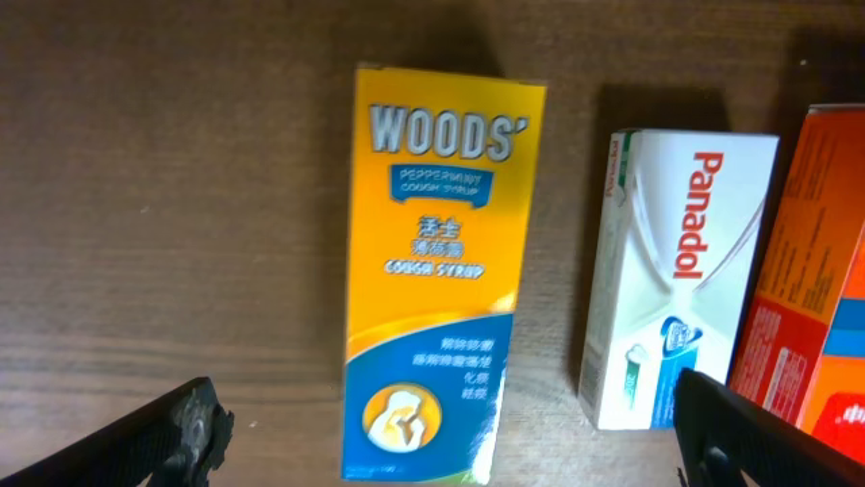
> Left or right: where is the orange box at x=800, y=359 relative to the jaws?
Right
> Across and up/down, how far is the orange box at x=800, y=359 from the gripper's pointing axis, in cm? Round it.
Right: 14 centimetres and down: 4 centimetres
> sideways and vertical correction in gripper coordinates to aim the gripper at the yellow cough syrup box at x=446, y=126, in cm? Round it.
Right: 1 centimetre, up: 5 centimetres
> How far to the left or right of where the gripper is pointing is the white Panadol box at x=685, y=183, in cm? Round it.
Right: 9 centimetres
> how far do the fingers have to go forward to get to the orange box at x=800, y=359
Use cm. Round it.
About 6 centimetres
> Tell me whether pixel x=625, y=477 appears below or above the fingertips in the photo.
Below
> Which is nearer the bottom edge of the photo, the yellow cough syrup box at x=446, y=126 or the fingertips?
The fingertips
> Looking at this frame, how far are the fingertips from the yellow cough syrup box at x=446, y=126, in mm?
About 79 millimetres
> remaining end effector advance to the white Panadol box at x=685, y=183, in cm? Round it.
About 8 centimetres
